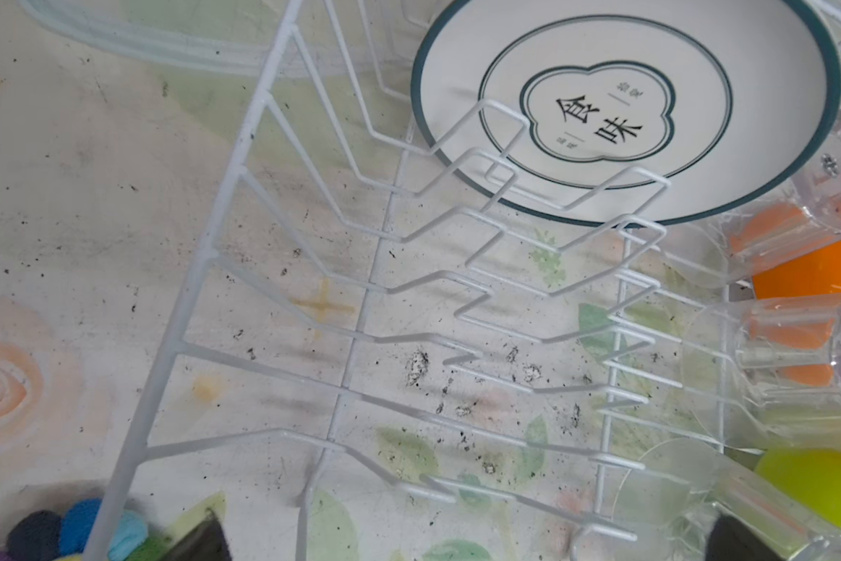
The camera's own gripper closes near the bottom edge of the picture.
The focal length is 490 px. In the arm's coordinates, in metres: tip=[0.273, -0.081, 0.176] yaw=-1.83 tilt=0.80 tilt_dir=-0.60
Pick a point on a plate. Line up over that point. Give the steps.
Plate: at (664, 60)
Going straight down, the gripper lands at: (357, 472)
Offset right in the image ≈ 0.096 m
Offset up in the image ≈ 0.153 m
Image right, in the arm's axes = (cos(yaw), sin(yaw)) = (cos(-1.83), sin(-1.83)) = (-0.256, -0.967)
Image up, in the arm's axes = (-sin(yaw), cos(yaw)) = (0.967, -0.256)
Move = offset right * image right + offset up * image up = 0.096 * (-0.256, -0.967) + 0.153 * (0.967, -0.256) = (0.123, -0.132) m
Goal = tip + move = (0.273, -0.081) + (0.123, -0.132) = (0.396, -0.213) m
Distance to move = sqrt(0.123^2 + (-0.132)^2) = 0.180 m
Lined up before the move (within 0.02 m)? 0.180 >= 0.02, so no
